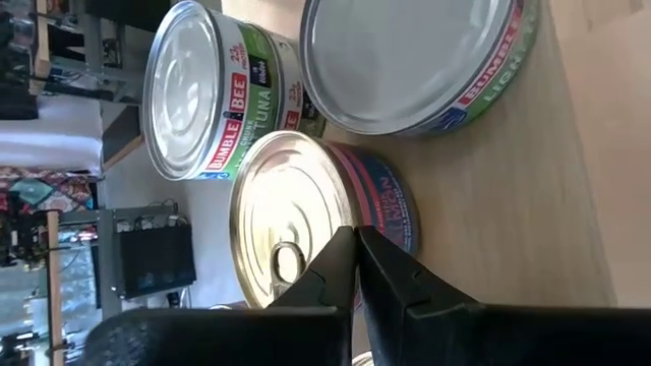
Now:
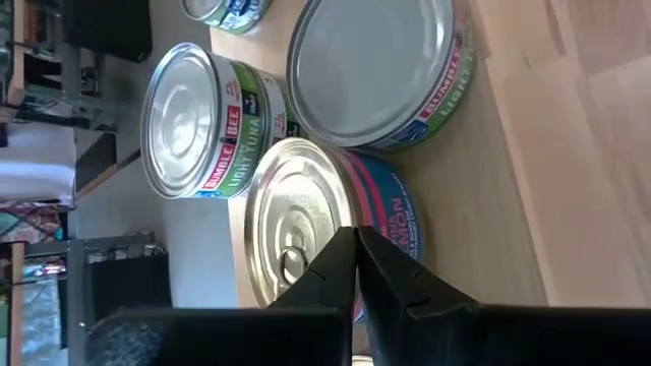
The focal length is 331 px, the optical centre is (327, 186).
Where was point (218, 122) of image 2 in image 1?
[220, 94]
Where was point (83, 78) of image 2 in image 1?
[106, 50]
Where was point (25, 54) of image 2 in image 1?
[49, 25]
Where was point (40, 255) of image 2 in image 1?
[73, 223]
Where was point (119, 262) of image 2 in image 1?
[145, 232]
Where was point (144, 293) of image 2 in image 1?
[169, 261]
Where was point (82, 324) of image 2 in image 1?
[114, 289]
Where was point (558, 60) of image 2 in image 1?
[631, 16]
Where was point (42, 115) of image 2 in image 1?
[68, 87]
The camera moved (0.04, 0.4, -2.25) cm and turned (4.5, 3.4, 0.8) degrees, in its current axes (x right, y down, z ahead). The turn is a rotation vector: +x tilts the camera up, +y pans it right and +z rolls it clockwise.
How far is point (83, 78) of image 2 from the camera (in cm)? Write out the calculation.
In image 1: (106, 50)
Lens distortion: small
With the camera's turn undone = (106, 50) rotated by (-4.5, -3.4, -0.8) degrees = (82, 78)
Disparity in x = 82 - 83 = -1 px, too small to triangulate
Depth by eye ≈ 287.7 cm
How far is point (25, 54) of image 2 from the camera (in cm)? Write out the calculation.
In image 1: (49, 25)
Lens distortion: small
With the camera's turn undone = (49, 25) rotated by (-4.5, -3.4, -0.8) degrees = (22, 53)
Disparity in x = 22 - 25 = -3 px, too small to triangulate
Depth by eye ≈ 248.4 cm
